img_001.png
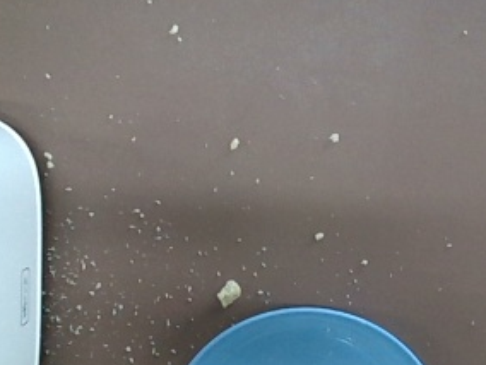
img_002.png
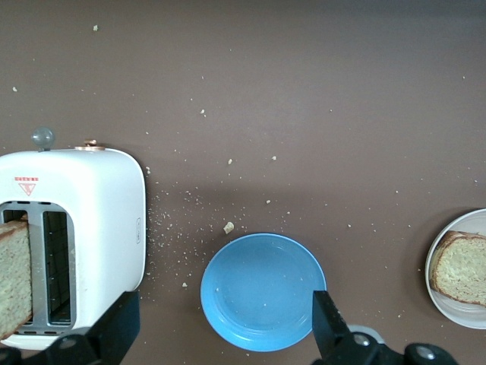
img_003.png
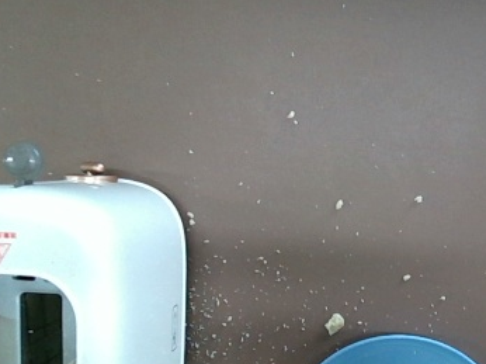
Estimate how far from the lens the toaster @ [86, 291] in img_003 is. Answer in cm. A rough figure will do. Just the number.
33

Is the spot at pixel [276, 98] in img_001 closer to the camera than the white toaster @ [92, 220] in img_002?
no

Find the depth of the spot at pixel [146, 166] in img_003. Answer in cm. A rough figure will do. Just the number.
49

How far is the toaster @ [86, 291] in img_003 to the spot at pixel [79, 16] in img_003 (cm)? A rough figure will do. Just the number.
26

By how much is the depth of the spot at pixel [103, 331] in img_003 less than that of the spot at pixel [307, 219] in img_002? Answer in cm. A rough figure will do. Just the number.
14

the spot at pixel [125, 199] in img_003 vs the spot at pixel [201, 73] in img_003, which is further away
spot at pixel [201, 73] in img_003

